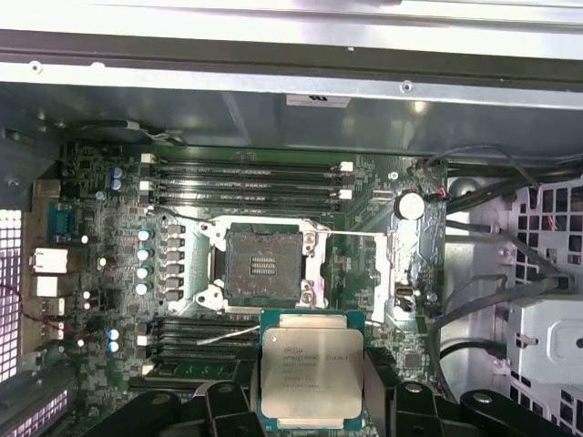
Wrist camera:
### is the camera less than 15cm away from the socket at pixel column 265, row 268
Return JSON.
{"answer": false}

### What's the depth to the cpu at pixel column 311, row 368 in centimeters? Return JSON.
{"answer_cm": 14.6}

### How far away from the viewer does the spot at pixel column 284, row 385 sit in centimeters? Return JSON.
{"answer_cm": 14.6}

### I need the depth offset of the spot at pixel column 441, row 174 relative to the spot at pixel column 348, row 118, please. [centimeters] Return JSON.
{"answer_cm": 8.7}

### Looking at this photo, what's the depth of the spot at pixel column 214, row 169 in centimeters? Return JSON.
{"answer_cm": 28.2}

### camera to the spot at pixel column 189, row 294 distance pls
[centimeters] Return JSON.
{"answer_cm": 28.2}

